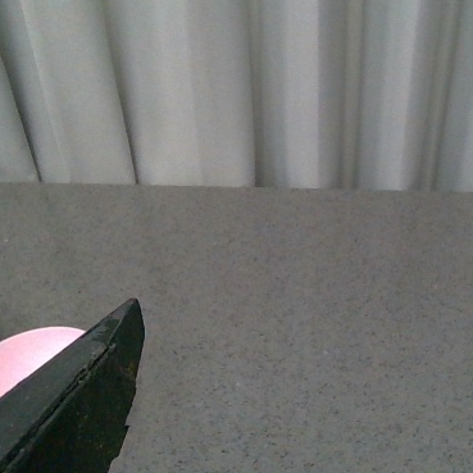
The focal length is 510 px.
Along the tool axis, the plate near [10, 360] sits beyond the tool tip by 21.8 cm.
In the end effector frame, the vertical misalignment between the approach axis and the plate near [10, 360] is 25.7 cm down.
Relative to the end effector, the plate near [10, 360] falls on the left.
